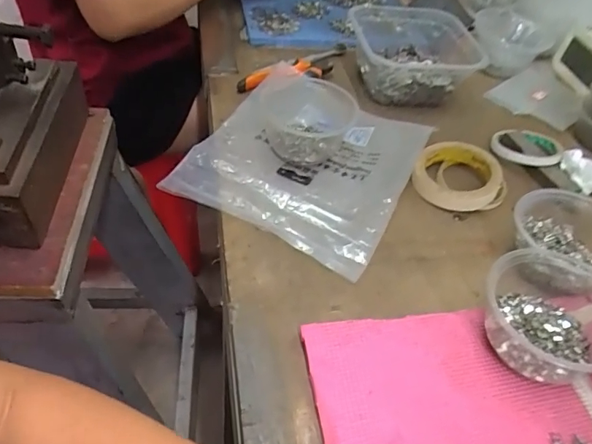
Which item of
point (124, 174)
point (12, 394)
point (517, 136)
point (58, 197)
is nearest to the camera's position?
point (12, 394)

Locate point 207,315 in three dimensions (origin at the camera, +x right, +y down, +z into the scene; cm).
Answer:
(-21.1, 22.4, 114.3)

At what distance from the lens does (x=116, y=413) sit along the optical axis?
0.310 metres

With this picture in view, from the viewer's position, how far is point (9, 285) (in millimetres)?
457

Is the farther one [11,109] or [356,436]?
[11,109]

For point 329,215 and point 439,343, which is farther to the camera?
point 329,215

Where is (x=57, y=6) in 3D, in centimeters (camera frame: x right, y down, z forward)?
(-35.2, -31.7, 70.5)

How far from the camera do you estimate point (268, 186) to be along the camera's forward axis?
0.531m

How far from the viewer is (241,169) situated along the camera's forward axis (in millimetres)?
549

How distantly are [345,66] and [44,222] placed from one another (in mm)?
484

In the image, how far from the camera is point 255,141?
58.7 centimetres

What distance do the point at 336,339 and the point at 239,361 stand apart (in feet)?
0.271

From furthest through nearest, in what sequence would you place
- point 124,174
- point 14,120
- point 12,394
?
point 124,174
point 14,120
point 12,394

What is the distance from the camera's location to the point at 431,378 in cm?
39.4

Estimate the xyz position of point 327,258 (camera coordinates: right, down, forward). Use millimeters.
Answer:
(31, 37, 476)

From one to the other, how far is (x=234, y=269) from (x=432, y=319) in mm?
189

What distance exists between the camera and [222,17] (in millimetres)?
750

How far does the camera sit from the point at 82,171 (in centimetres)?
57.5

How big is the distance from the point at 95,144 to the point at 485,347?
501 millimetres

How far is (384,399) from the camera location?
0.378 metres

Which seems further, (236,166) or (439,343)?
(236,166)

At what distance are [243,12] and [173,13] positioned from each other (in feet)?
0.369

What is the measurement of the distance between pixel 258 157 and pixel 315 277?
18.3 cm
